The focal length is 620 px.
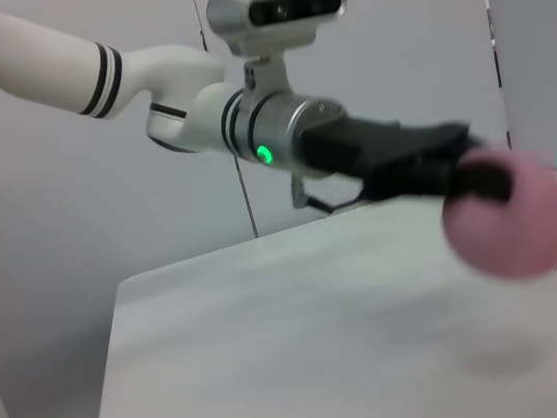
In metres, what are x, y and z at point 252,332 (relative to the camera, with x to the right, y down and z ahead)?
(-0.024, 0.114, 0.578)

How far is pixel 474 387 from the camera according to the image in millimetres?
409

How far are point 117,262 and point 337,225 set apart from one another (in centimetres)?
30.9

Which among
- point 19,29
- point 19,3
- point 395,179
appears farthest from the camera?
point 19,3

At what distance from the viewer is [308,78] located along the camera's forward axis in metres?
0.870

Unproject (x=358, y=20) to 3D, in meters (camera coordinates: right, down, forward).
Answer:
(0.111, -0.263, 0.867)

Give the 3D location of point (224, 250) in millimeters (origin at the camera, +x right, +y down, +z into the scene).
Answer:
(-75, 57, 871)

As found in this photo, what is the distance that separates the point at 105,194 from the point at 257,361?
42.0 cm

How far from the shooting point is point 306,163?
17.24 inches

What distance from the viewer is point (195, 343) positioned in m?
0.588

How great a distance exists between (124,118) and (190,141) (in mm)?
320

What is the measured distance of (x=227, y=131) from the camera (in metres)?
0.495

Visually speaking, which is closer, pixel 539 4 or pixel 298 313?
pixel 298 313

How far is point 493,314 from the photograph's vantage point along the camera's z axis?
49.9 cm

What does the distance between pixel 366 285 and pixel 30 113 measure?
1.600ft

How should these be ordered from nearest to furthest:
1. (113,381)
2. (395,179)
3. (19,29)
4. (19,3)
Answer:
(395,179)
(19,29)
(113,381)
(19,3)

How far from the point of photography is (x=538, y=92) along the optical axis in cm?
84.2

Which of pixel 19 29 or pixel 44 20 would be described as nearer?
pixel 19 29

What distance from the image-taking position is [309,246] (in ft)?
2.598

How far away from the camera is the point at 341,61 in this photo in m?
0.875

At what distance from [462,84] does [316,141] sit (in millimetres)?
566

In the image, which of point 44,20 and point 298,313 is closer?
point 298,313

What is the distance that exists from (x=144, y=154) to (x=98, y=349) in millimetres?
284
